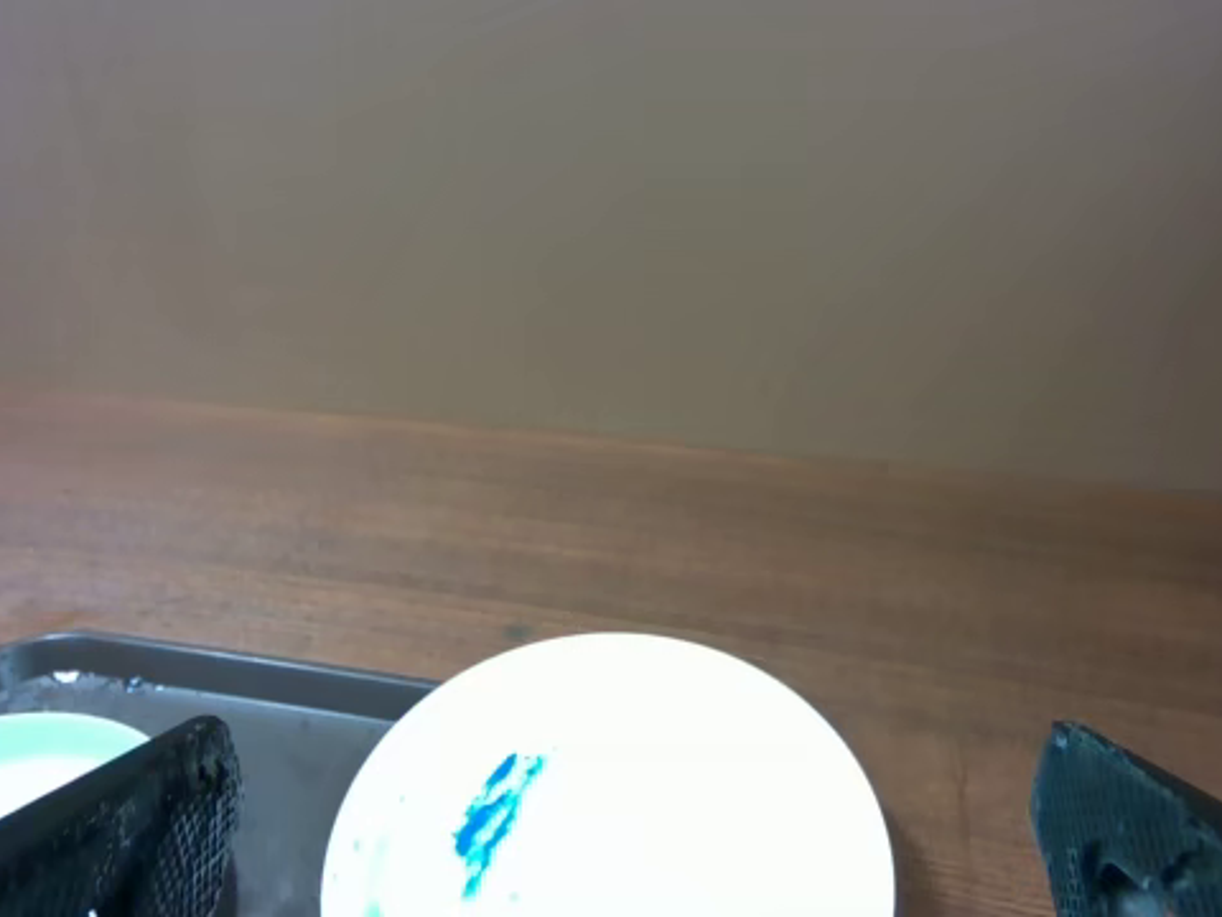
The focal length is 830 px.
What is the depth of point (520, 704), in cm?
33.1
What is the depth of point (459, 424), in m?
0.67
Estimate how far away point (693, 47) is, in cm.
51.9
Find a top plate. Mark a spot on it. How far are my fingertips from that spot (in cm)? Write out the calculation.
Where the fingertips would meet: at (634, 759), depth: about 9.5 cm
Top plate: at (612, 778), depth: about 31.5 cm
Forward = object depth - fingertip depth = 31.5 - 9.5 = 22.0 cm
Right of the fingertips: about -0.9 cm
Down from the fingertips: about 8.8 cm
Distance = sqrt(forward^2 + right^2 + down^2) = sqrt(22.0^2 + (-0.9)^2 + 8.8^2) = 23.7 cm
